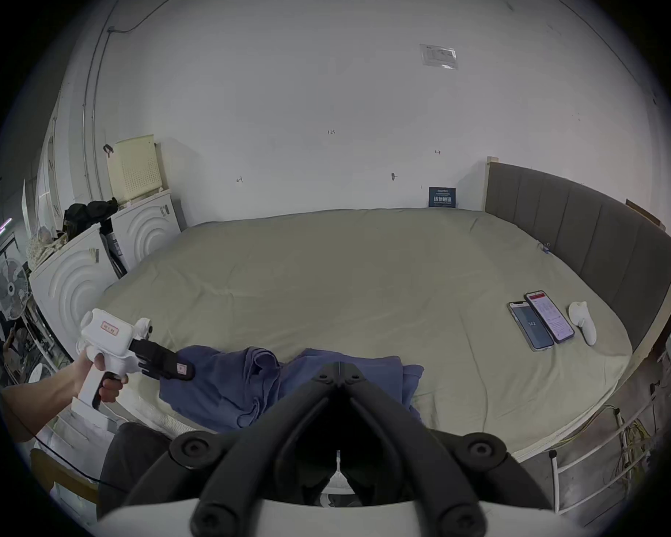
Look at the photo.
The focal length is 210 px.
Between point (266, 218) and point (226, 279), the one lying at greater depth is point (266, 218).
Of point (326, 94) and point (222, 199), the one sitting further away is point (222, 199).
Looking through the camera, point (228, 131) is about 1.052 m away.
Along the camera's viewing axis, point (482, 126) is 0.846 m out.
